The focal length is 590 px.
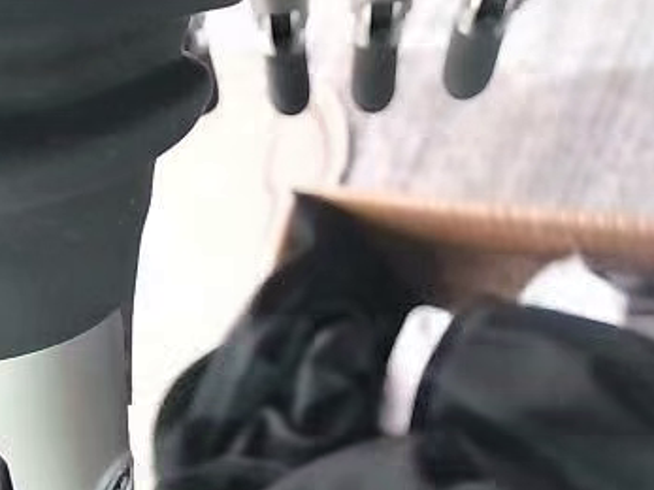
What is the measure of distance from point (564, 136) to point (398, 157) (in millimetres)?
146

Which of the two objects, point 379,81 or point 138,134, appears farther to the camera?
point 379,81

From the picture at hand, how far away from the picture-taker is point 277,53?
17.1 cm

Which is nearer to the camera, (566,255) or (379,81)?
(379,81)

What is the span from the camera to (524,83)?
54.2 centimetres

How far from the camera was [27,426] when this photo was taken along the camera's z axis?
98 mm

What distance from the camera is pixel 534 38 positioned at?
21.81 inches

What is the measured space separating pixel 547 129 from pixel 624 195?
8.4 cm

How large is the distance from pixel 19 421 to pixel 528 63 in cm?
54.1

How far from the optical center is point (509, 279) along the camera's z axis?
41.3cm

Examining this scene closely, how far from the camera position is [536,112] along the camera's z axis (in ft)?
1.73

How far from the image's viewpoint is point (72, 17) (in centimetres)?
6.1

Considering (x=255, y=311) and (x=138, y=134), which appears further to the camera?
(x=255, y=311)

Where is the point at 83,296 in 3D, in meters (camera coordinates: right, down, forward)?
(-0.038, 0.008, 0.090)

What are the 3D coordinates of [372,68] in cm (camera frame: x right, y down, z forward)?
(1.4, -5.5, 19.0)

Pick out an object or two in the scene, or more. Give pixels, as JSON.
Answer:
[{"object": "basket", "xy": [562, 236]}]

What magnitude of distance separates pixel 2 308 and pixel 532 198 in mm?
477

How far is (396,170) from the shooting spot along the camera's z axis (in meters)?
0.58
